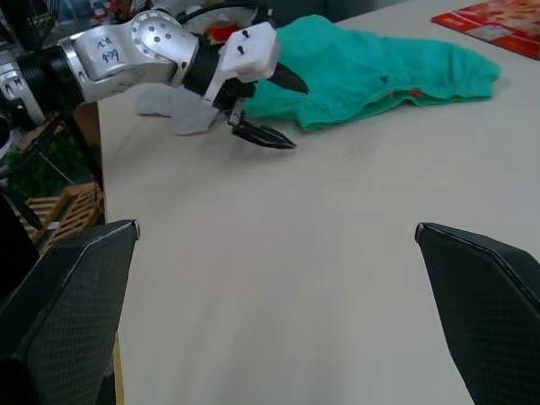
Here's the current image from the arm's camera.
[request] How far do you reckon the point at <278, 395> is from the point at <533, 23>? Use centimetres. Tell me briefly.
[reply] I get 66 cm.
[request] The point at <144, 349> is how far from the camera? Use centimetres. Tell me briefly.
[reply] Roughly 29 cm from the viewpoint.
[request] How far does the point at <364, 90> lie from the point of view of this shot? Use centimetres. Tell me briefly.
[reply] The point at <364, 90> sits about 50 cm away.
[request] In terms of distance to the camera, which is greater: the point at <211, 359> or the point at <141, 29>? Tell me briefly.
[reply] It's the point at <141, 29>.
